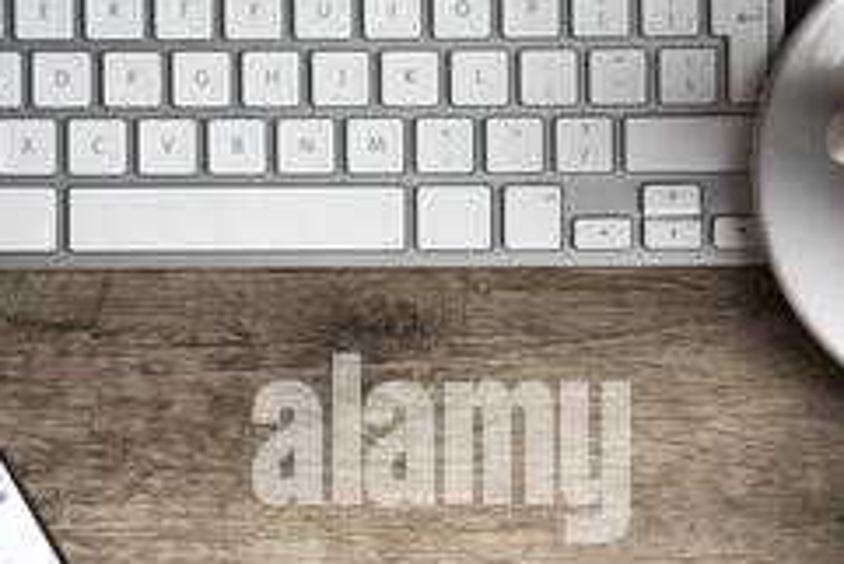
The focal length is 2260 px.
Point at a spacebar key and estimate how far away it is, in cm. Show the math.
Pixel: (236, 218)
Opposite edges: (71, 218), (404, 218)
Apparent size = 404 - 71 = 333 px
Actual size: about 9.0 cm
Distance from the camera = focal length * actual size / apparent size = 2260 * 9.0 / 333 = 61.1 cm
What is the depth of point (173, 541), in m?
0.622
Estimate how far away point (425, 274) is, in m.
0.622
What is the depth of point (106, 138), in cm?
60.9
